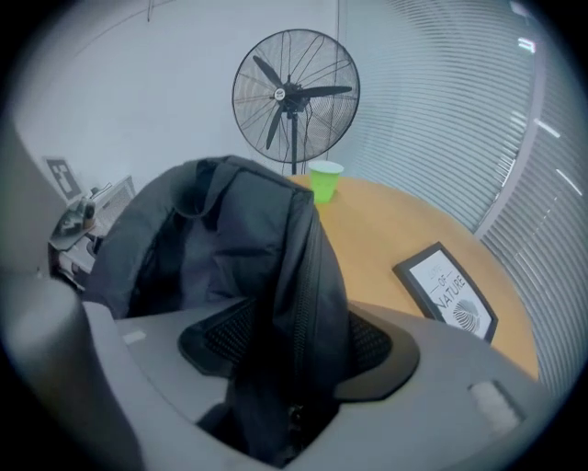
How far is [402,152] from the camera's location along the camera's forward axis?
19.14 inches

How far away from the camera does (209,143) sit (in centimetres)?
89.7

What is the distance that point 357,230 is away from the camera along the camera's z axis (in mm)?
236

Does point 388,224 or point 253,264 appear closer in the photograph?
point 253,264

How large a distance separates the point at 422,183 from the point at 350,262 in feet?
1.906

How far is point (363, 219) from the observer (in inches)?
10.19

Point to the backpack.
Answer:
(230, 240)

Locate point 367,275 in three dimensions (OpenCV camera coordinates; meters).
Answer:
(0.095, 0.056, 0.170)

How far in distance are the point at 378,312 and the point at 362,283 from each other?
11.0 cm

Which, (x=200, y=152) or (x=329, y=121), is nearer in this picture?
(x=329, y=121)

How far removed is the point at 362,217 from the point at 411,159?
19.98 inches

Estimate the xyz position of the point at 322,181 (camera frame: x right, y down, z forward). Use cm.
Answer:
(5.4, -10.3, 26.4)

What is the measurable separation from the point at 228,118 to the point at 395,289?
1316 millimetres

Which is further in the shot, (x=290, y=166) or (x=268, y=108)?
(x=290, y=166)

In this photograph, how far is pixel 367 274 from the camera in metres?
0.171

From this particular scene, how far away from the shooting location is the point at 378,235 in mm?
227

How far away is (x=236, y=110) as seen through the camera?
66.7cm

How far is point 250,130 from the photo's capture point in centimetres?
73.8
